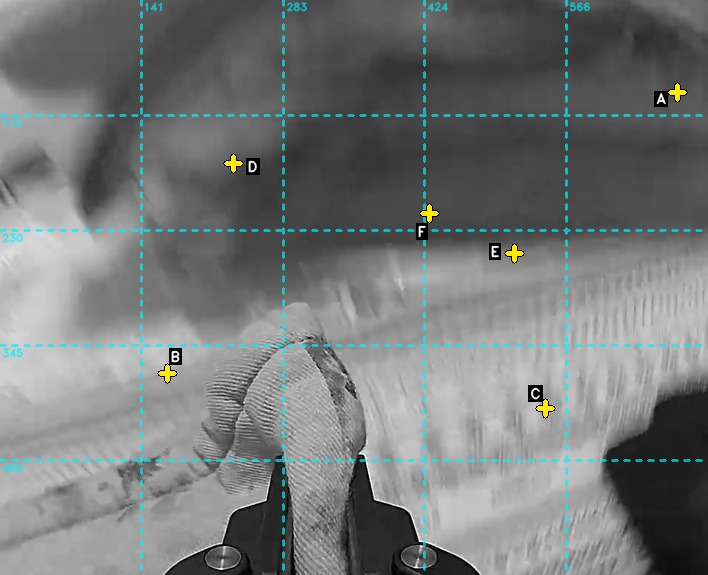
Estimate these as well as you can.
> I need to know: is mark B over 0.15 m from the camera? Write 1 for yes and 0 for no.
1
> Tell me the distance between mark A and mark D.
About 0.398 m
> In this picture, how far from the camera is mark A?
About 0.323 m
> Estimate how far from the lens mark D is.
About 0.317 m
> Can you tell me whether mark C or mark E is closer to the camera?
Mark C
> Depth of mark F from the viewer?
About 0.388 m
